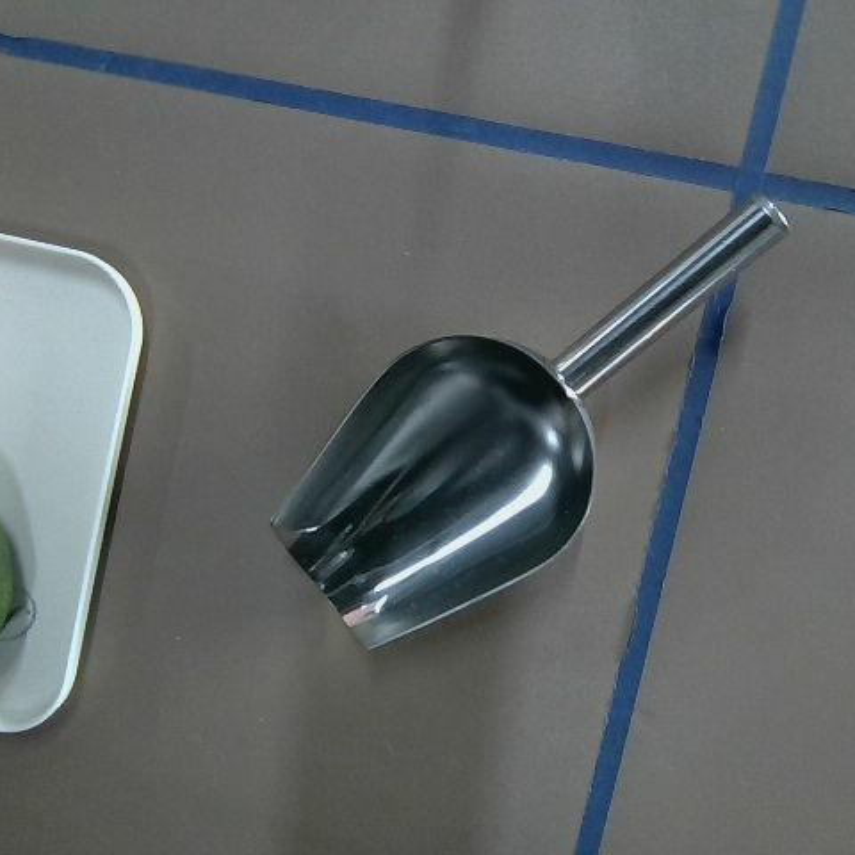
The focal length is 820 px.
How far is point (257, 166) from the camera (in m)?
0.363
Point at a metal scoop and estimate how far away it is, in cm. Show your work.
Location: (453, 481)
Endpoints: (317, 584), (779, 214)
Span in the image = √((779 - 317)² + (584 - 214)²) = 592 px
True span ≈ 23.6 cm
Distance from the camera = focal length × true span / span in the image = 820 × 23.6 / 592 = 32.7 cm
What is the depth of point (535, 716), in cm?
35.9
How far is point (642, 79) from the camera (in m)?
0.341
